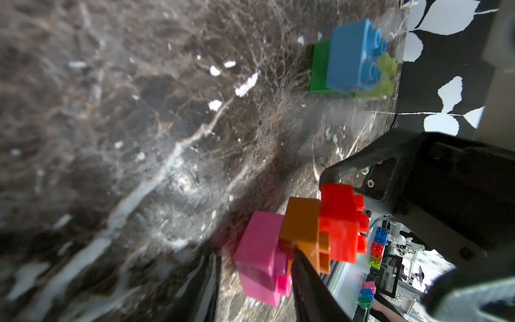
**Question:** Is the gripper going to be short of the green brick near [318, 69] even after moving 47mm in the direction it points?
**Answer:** Yes

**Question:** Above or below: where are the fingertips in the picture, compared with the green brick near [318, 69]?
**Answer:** Below

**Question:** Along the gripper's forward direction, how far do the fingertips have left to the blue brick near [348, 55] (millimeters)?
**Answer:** 54mm

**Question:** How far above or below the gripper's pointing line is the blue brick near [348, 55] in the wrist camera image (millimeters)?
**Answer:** Up by 89mm

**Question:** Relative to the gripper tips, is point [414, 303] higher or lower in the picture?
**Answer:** Lower

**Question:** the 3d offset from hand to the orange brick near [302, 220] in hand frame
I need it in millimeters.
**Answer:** Right by 27mm, up by 14mm and forward by 11mm

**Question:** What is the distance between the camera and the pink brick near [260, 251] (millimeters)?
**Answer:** 92mm

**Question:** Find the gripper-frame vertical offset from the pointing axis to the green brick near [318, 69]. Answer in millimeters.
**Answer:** Up by 81mm

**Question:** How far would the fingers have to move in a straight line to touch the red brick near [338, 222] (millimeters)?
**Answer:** 48mm

